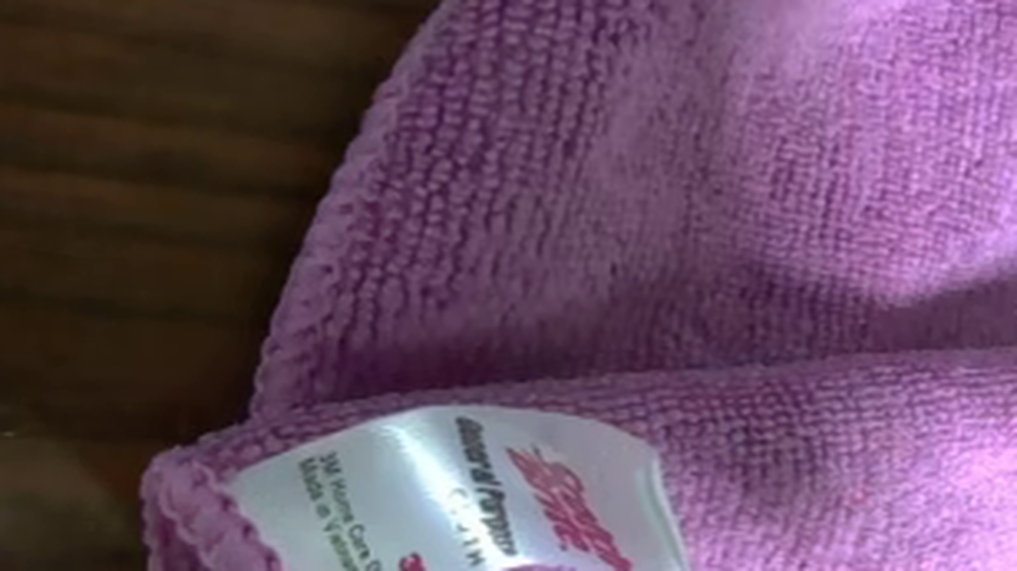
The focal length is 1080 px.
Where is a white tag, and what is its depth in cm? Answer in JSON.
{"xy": [444, 496], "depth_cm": 9.5}
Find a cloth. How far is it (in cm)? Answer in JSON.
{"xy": [896, 176], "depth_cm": 13.2}
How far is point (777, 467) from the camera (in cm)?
11.6
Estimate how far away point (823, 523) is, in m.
0.121
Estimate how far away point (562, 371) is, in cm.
11.2
